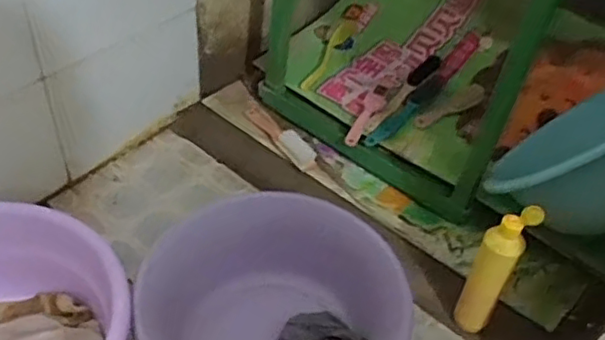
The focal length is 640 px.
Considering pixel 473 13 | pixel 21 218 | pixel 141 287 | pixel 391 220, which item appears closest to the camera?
pixel 21 218

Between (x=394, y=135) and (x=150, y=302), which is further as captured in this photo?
(x=394, y=135)

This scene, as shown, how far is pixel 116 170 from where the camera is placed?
1159mm

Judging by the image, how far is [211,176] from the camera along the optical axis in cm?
116.0

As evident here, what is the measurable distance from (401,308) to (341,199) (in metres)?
0.226

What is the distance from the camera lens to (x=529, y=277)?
103.7 cm

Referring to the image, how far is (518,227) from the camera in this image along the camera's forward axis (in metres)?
0.832

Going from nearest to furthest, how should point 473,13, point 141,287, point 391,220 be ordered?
point 141,287, point 391,220, point 473,13

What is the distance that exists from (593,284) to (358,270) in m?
0.374

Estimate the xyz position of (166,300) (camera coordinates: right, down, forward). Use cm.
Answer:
(-21.9, 20.9, 100.8)

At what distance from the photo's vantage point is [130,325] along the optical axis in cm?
75.3

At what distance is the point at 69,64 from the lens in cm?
107.2

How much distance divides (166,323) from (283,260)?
0.731 feet

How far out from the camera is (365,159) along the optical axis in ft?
3.826

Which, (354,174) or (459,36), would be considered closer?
(354,174)

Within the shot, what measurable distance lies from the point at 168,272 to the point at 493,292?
0.483 metres

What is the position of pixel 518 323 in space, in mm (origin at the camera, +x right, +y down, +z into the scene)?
(313, 224, 950)

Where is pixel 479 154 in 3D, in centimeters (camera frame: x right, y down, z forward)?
(30.3, -2.5, 113.8)

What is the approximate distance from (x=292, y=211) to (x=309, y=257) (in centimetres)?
8.5

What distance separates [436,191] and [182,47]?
21.01 inches

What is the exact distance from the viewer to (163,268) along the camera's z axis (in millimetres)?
989

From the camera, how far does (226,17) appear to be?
122.8 centimetres

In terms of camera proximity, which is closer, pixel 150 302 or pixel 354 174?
pixel 150 302
